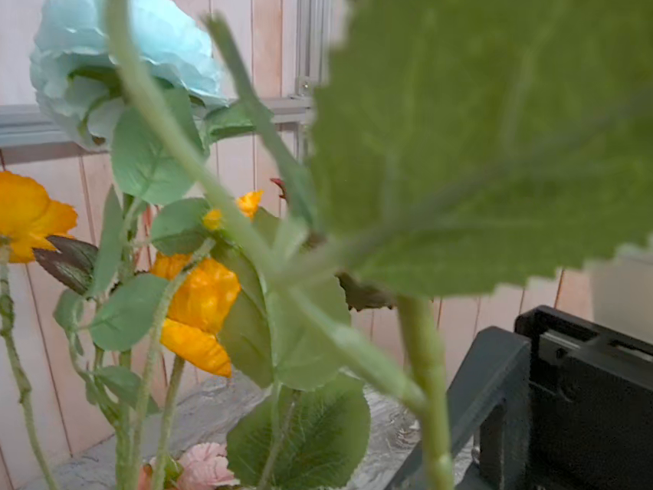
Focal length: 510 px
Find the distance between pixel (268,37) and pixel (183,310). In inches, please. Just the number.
24.2
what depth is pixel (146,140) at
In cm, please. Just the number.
24.4
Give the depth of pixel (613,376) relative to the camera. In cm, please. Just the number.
13.3
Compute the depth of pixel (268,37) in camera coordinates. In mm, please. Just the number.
784
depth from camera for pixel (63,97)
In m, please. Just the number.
0.267
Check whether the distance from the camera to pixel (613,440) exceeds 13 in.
no
